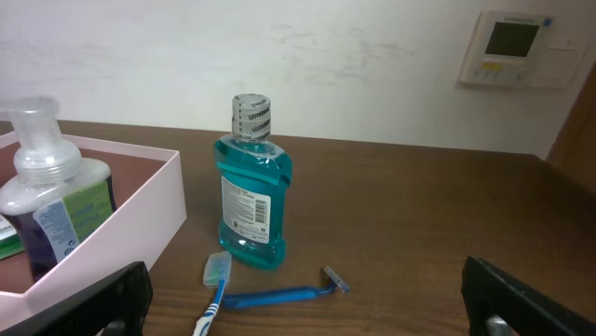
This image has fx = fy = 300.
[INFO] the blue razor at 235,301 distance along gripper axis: 12.3 cm
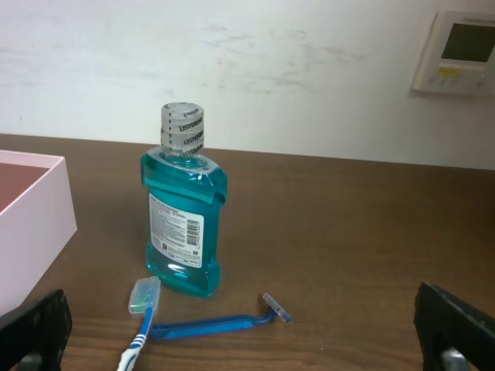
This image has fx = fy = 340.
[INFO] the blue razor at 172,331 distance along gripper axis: 12.5 cm
